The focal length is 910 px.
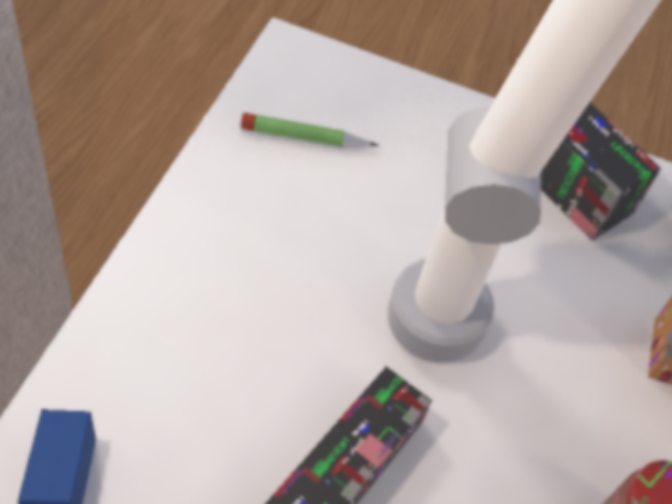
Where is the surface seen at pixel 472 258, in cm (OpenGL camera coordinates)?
(9.7, -0.5, -64.1)

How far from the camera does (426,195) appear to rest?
2.733ft

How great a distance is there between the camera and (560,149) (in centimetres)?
80.2

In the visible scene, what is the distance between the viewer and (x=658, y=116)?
2178 millimetres

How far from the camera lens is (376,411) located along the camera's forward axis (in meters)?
0.663

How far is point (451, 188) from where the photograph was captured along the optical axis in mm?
578

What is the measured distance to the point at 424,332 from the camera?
2.327 feet

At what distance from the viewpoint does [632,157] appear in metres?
0.795

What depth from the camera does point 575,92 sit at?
0.500m

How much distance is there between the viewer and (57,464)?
0.614 m
